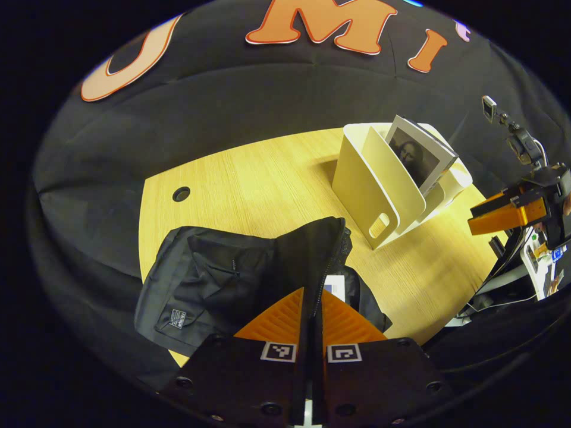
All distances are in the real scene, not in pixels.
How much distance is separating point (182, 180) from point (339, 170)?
47.6cm

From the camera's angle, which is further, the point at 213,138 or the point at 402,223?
the point at 213,138

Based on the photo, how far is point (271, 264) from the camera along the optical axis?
0.35 metres

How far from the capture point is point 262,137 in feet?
1.98

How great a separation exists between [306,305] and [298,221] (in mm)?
344

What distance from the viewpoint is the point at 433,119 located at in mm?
661

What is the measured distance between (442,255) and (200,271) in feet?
1.97

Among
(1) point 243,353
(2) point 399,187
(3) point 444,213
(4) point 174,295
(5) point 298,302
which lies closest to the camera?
(1) point 243,353

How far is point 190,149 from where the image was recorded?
1.710 ft

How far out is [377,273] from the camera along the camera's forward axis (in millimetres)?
373

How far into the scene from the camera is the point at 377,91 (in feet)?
1.62

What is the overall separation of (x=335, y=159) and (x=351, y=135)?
7.56 inches

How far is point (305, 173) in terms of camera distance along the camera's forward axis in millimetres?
541

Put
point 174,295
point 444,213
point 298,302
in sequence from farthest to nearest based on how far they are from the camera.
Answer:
point 444,213
point 174,295
point 298,302

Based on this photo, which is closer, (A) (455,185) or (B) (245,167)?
(A) (455,185)

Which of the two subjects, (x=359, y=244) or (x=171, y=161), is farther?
(x=171, y=161)

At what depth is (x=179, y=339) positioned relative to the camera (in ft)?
0.78

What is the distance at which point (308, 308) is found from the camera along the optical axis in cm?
10.7

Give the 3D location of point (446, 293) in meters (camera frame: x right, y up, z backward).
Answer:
(0.410, -0.239, -0.318)

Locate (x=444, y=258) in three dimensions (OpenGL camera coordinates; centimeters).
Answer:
(43.0, -13.9, -37.6)

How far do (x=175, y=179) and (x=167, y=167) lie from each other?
6.1 centimetres

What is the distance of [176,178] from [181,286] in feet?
1.34

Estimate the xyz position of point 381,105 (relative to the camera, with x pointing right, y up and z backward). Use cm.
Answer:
(36.1, 49.9, -57.1)
